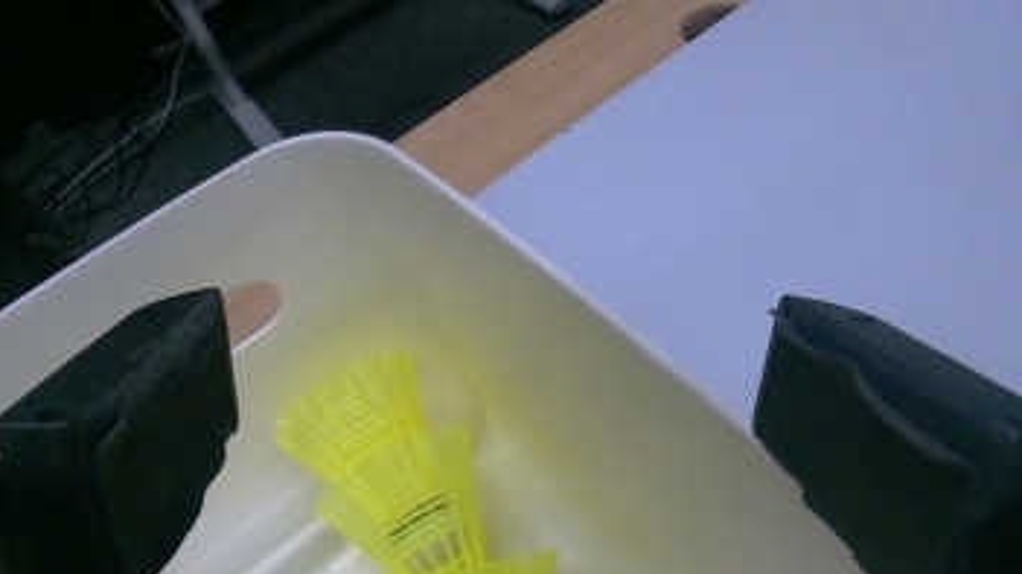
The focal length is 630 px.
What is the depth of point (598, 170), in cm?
35.5
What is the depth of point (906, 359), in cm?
7.5
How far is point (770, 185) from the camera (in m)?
0.325
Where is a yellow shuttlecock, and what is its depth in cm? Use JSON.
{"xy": [403, 508], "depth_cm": 22.8}
